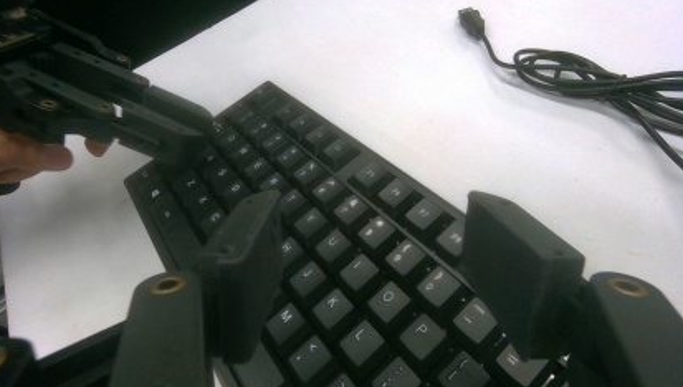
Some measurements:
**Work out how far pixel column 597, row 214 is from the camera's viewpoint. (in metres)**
0.174 metres

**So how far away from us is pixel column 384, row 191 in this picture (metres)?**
0.181 metres

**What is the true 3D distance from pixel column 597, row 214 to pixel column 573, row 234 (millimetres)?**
17 millimetres

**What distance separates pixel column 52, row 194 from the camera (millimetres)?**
277 millimetres

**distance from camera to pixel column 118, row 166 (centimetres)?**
28.1 centimetres

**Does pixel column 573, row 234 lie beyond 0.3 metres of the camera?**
nope

